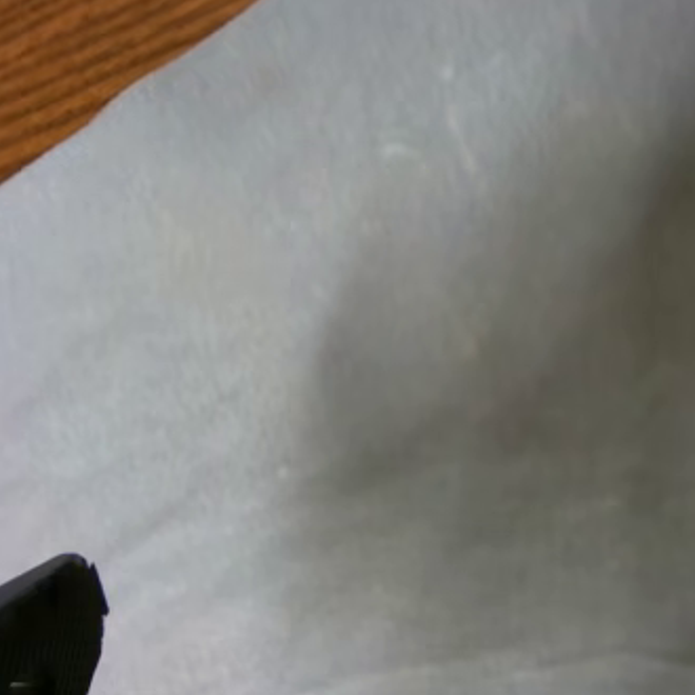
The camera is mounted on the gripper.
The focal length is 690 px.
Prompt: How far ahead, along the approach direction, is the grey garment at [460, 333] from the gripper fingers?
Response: around 2.5 in

